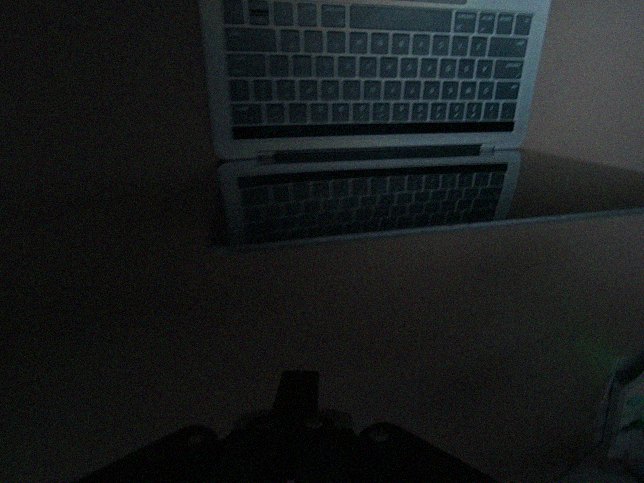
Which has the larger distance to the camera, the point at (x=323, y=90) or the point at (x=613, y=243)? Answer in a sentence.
The point at (x=613, y=243) is deeper.
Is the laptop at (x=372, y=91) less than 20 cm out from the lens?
No.
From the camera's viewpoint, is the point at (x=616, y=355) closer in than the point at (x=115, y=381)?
No.
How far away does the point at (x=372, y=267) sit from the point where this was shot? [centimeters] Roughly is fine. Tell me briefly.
Close to 42 cm.
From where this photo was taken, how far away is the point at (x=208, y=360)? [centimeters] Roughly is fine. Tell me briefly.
Close to 41 cm.
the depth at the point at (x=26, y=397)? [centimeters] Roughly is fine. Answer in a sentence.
It's about 38 cm away.
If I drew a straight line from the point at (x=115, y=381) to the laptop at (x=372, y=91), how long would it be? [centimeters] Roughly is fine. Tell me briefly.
Close to 38 cm.
